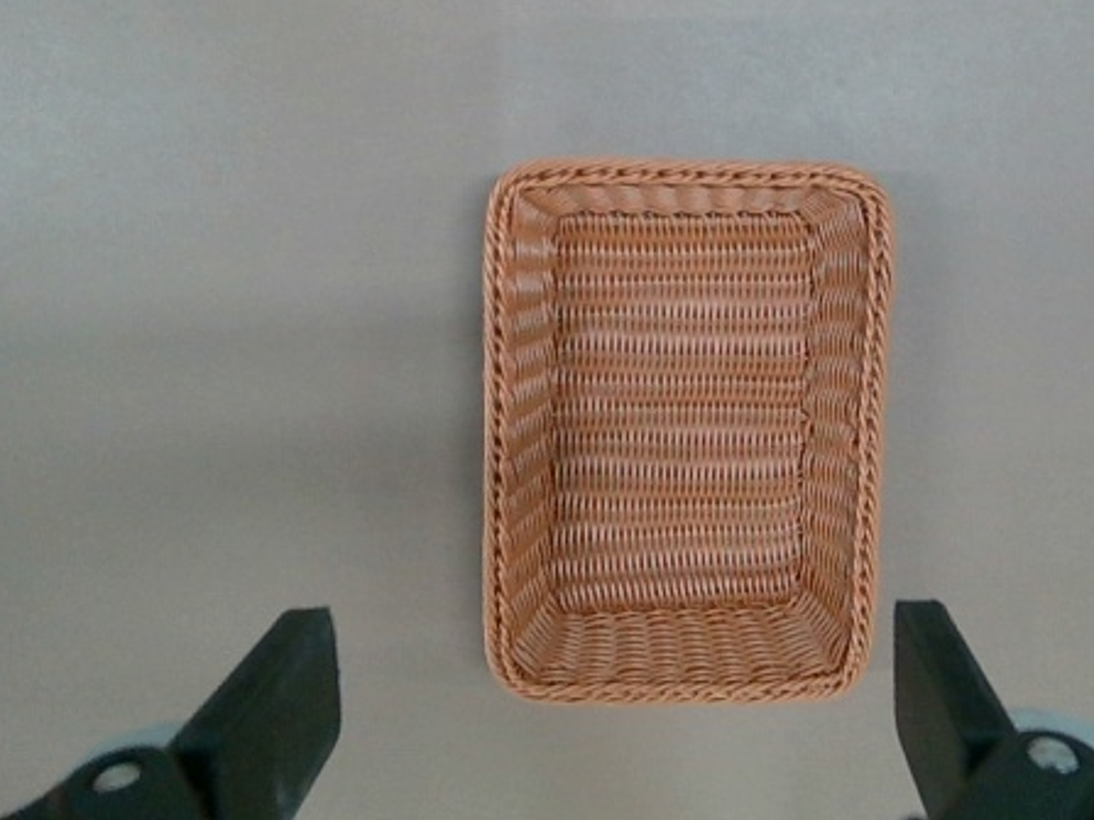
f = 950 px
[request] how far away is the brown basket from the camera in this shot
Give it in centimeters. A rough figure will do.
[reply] 63 centimetres.
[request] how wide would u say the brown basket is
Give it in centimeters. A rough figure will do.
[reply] 24 centimetres.
